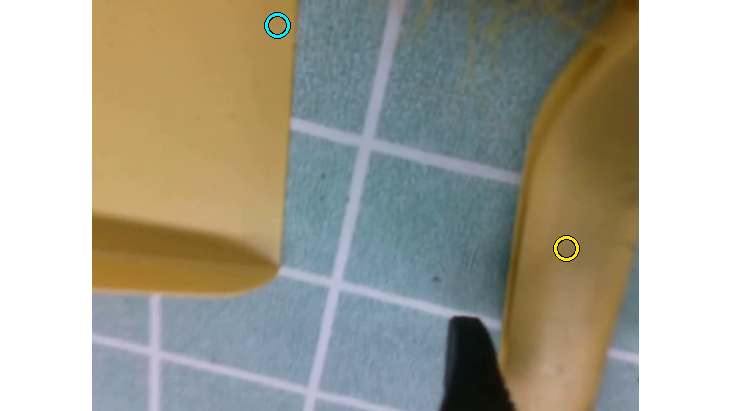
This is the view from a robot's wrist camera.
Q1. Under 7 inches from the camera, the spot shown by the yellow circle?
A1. yes

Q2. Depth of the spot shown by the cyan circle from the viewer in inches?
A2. 4 inches

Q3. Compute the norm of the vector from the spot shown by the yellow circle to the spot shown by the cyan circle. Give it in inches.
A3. 3 inches

